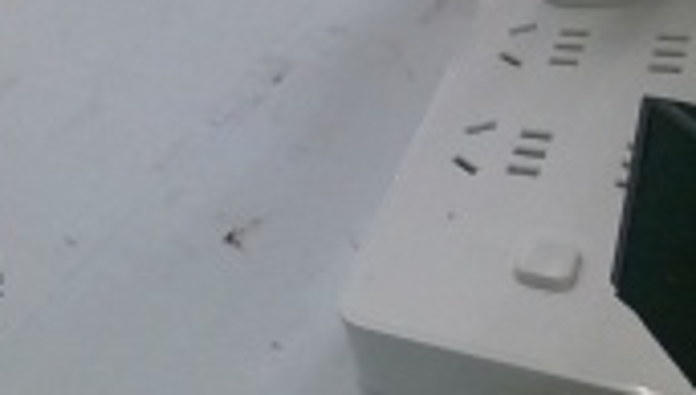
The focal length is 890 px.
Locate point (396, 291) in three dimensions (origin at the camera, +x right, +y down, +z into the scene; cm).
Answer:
(1.0, 2.1, 20.6)

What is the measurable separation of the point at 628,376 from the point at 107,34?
268 millimetres

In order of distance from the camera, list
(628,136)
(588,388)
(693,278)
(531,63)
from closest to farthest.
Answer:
(693,278), (588,388), (628,136), (531,63)

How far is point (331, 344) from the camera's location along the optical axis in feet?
0.78

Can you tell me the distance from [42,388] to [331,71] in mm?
147

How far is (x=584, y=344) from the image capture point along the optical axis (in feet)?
0.62

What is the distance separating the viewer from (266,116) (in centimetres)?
30.8

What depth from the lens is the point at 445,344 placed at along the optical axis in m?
0.19

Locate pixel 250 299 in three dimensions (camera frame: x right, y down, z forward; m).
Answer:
(-0.029, 0.029, 0.253)

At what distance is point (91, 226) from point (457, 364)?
0.15 m

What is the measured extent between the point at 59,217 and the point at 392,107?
0.12 m

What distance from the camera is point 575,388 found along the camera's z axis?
0.18 metres

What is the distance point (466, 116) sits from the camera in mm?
241

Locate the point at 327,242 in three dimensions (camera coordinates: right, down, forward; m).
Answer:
(-0.007, 0.013, 0.262)

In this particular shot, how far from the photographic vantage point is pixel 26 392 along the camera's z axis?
247mm

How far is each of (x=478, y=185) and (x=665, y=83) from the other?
56 millimetres

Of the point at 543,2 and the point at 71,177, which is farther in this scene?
the point at 71,177

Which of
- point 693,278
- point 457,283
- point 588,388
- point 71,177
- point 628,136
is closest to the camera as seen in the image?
point 693,278

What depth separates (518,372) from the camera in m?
0.19

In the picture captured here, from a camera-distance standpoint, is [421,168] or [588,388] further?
[421,168]

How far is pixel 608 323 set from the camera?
19.0 centimetres

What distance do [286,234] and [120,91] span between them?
114 mm

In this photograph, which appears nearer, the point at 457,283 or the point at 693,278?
the point at 693,278
